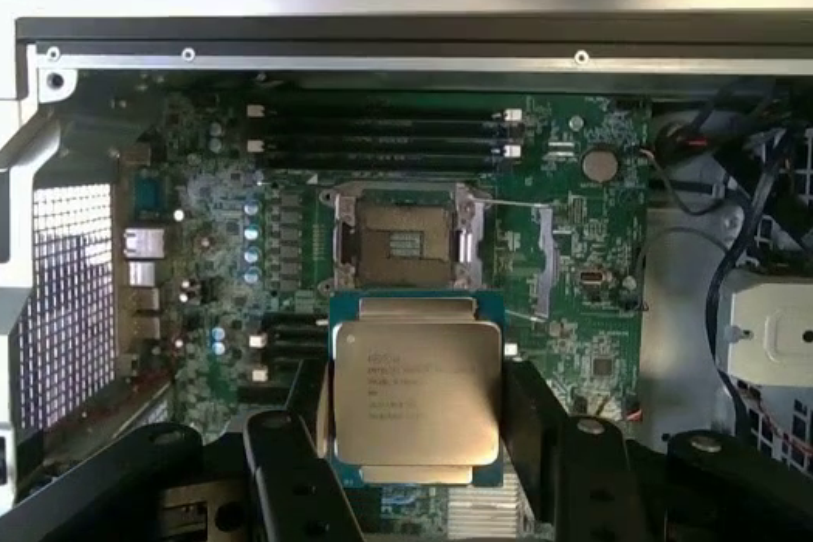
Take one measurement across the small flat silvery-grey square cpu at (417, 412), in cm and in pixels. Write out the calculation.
Real size ≈ 4.1 cm
Edge pixels: (417, 298), (417, 482)
Size in pixels = 482 − 298 = 184 px
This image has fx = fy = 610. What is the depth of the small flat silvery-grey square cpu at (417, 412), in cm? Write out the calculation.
Distance = focal length × real size ÷ size in pixels = 610 × 4.1 ÷ 184 = 13.6 cm
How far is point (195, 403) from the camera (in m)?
0.383
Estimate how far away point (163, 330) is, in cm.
37.4
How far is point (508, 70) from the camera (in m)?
0.213
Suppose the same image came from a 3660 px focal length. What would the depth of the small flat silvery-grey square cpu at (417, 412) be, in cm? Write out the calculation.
Distance = focal length × real size ÷ size in pixels = 3660 × 4.1 ÷ 184 = 81.6 cm
